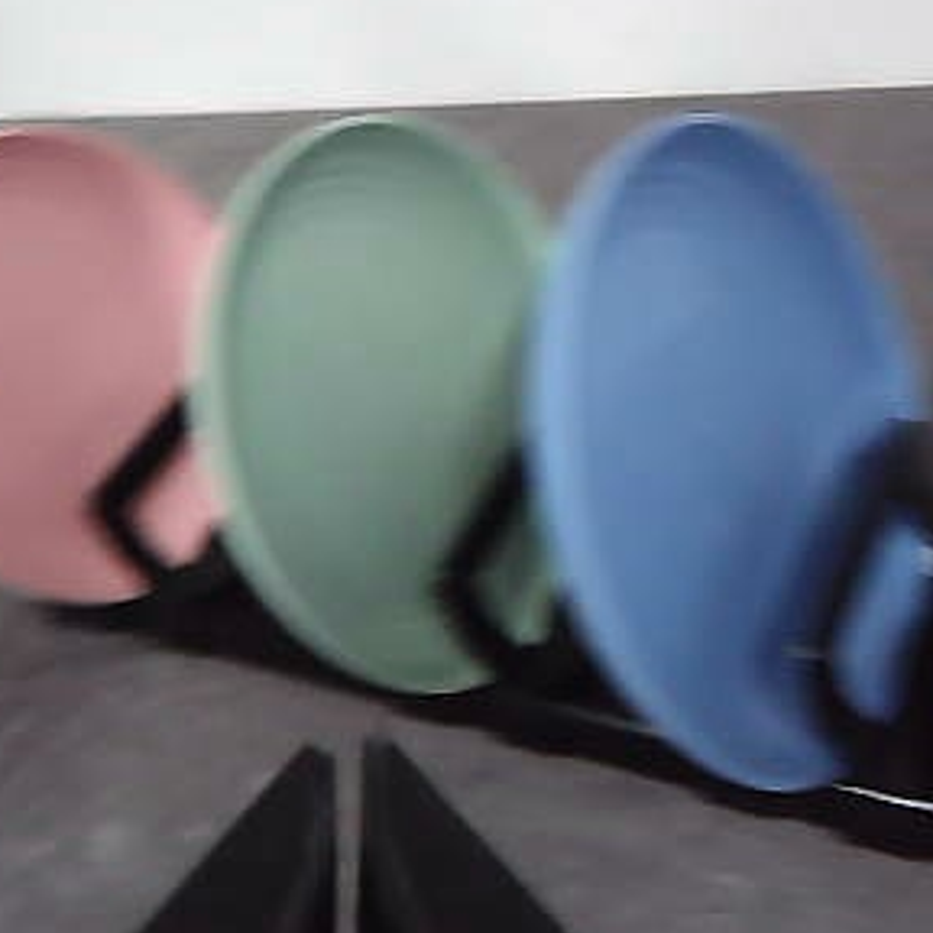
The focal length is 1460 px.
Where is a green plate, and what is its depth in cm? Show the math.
Position in the image: (374, 270)
Endpoints: (320, 653), (394, 117)
Size in pixels = √((394 − 320)² + (653 − 117)²) = 541 px
Actual size ≈ 18.6 cm
Depth = focal length × actual size ÷ size in pixels = 1460 × 18.6 ÷ 541 = 50.2 cm
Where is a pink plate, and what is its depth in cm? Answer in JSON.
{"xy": [30, 267], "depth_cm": 62.4}
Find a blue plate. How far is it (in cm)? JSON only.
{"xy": [720, 351], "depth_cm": 45.8}
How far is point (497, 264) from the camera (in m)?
0.55
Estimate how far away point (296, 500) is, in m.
0.47
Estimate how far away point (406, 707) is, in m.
0.54
